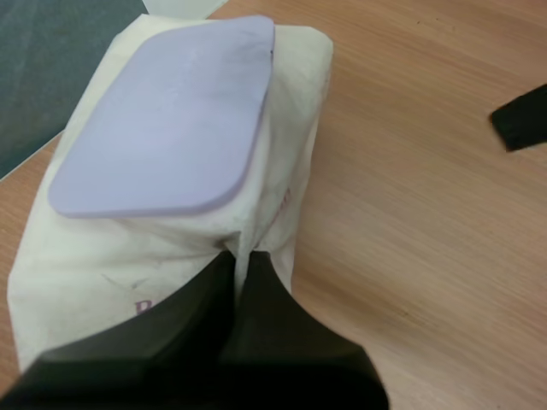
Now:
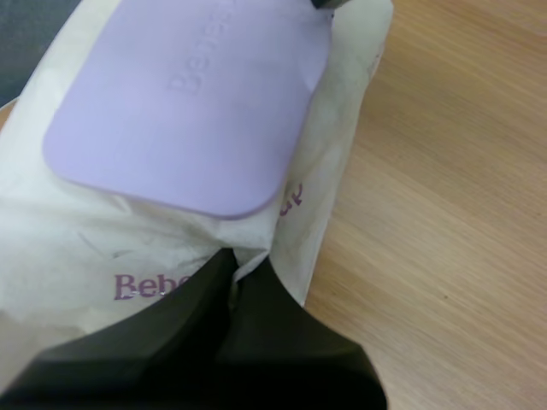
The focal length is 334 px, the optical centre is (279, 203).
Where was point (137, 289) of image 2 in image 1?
hidden
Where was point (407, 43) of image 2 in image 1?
[368, 86]
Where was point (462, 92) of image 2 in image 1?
[419, 128]
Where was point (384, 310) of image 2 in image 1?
[350, 332]
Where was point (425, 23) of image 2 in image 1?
[384, 67]
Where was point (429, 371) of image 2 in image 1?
[391, 384]
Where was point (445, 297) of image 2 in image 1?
[405, 317]
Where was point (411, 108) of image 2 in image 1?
[373, 147]
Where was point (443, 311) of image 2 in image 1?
[403, 330]
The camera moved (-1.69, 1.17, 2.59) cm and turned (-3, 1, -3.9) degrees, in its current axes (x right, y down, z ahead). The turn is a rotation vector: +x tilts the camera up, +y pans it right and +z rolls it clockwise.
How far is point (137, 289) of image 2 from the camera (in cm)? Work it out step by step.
In image 1: hidden, so can't triangulate
Estimated depth ≈ 11.1 cm
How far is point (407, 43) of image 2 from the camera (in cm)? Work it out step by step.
In image 1: (368, 86)
Lens distortion: small
With the camera's turn undone = (368, 86) rotated by (3, -1, 3.9) degrees = (372, 73)
Shift in x = 372 - 407 = -35 px
Pixels from centre = 372 - 279 = 93 px
Depth = (focal length · move right - pixels from centre · move ahead) / shift = (334 · (-1.69) - 93 · 2.59) / (-35) = (-564.46 - 240.87) / (-35) = -805.33 / (-35) = 23.0 cm
